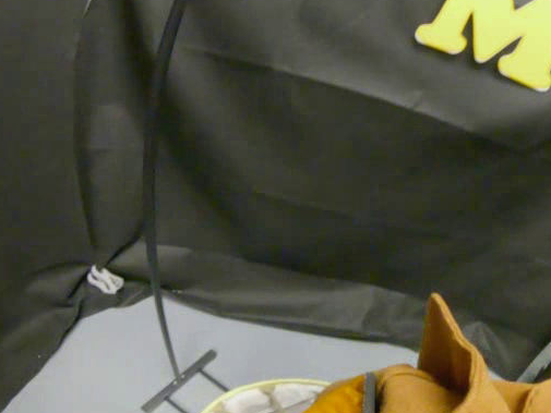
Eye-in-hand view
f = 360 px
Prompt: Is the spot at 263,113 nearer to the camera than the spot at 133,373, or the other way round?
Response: spot at 263,113

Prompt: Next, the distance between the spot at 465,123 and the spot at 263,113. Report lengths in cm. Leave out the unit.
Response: 41.7

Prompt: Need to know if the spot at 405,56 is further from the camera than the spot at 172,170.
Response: no

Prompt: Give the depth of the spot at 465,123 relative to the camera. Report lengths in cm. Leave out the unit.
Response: 61.6

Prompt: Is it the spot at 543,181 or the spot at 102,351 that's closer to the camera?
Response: spot at 543,181

